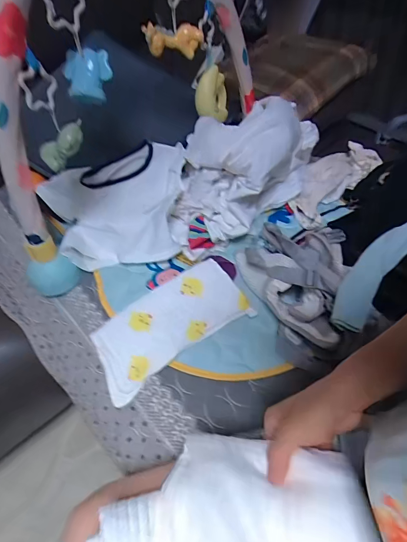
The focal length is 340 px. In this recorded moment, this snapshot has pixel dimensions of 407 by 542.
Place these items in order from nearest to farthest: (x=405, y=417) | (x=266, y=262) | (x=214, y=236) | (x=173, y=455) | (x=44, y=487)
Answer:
1. (x=405, y=417)
2. (x=173, y=455)
3. (x=266, y=262)
4. (x=214, y=236)
5. (x=44, y=487)

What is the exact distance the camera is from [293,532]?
11.36 inches

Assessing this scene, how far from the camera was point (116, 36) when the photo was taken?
770 mm

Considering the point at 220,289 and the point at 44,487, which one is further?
the point at 44,487

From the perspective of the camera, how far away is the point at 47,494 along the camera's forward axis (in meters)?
0.791

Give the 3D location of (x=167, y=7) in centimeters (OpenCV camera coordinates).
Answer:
(-6.0, -43.6, 56.6)

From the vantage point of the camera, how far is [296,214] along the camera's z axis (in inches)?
28.59

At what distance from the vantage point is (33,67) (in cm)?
45.6

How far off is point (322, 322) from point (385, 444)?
265mm

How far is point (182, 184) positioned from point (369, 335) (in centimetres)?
43.8

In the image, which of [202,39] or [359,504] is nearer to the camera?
[359,504]

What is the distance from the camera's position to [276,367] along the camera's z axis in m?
0.538

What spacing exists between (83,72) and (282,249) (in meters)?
0.429

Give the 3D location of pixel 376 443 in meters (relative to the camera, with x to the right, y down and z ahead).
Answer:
(0.151, 0.151, 0.299)

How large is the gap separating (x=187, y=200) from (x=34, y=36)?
346mm

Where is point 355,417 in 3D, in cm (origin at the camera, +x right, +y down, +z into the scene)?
(15.5, 15.0, 34.9)

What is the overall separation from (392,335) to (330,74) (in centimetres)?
72.2

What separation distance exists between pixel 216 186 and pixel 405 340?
0.449 meters

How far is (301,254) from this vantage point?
1.916 ft

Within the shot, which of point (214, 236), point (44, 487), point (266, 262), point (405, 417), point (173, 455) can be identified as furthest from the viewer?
point (44, 487)

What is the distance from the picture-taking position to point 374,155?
76.3 centimetres

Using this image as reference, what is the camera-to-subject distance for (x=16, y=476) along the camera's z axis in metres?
0.787

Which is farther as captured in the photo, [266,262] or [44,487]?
[44,487]
